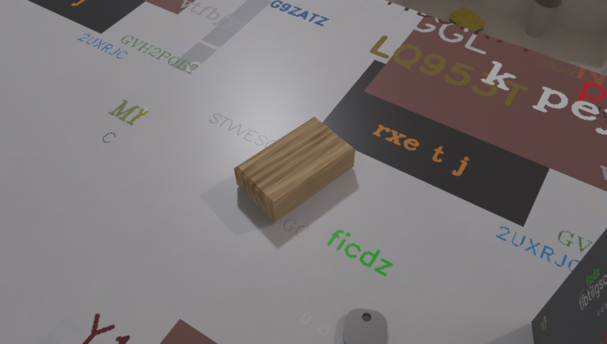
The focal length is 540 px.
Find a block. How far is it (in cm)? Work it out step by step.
Location: (294, 168)
Edge pixels: (250, 198), (337, 136)
Apparent size = √((337 − 250)² + (198 − 136)²) = 107 px
True size ≈ 5.4 cm
Distance from the camera = focal length × true size ÷ apparent size = 540 × 5.4 ÷ 107 = 27.3 cm
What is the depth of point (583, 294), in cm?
18.2
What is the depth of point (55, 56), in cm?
34.2
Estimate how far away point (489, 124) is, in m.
0.302
